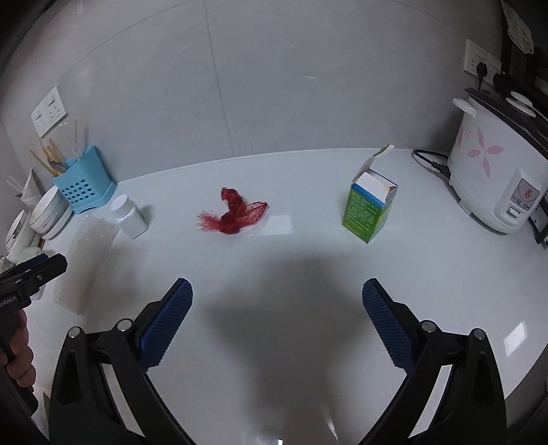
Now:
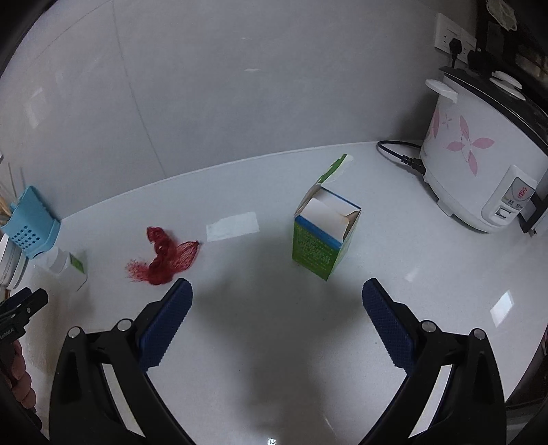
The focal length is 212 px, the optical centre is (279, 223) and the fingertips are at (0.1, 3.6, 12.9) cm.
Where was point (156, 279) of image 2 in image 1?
[227, 228]
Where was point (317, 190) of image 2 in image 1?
[368, 168]
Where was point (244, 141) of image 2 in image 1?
[307, 134]
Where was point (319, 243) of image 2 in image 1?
[367, 204]
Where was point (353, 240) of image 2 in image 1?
[390, 214]
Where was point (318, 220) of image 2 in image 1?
[368, 187]
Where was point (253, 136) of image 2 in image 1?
[315, 132]
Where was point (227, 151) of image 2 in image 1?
[292, 141]
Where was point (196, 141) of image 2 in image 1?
[267, 129]
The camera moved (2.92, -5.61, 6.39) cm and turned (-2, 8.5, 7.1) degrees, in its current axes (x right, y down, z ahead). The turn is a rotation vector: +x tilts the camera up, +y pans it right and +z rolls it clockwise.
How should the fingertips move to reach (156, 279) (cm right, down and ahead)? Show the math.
Match in image 1: (227, 228)
Lens distortion: too large to triangulate
Estimated depth ~ 20.5 cm
Right of the camera ~ -14.0 cm
Down from the camera ~ 6.4 cm
Offset = (right, down, depth) - fingertips = (-14.0, 6.4, 20.5) - (0.1, 3.6, 12.9) = (-14.1, 2.8, 7.6) cm
Between the fingers? no
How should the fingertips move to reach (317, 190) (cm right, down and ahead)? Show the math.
Match in image 1: (368, 168)
Lens distortion: too large to triangulate
Estimated depth ~ 17.6 cm
Right of the camera = (x - centre x) * depth / focal length = (317 - 279) * 17.6 / 212 = 3.2 cm
Down from the camera = (y - centre y) * depth / focal length = (190 - 223) * 17.6 / 212 = -2.7 cm
Offset = (right, down, depth) - fingertips = (3.2, -2.7, 17.6) - (0.1, 3.6, 12.9) = (3.1, -6.3, 4.7) cm
Between the fingers? no
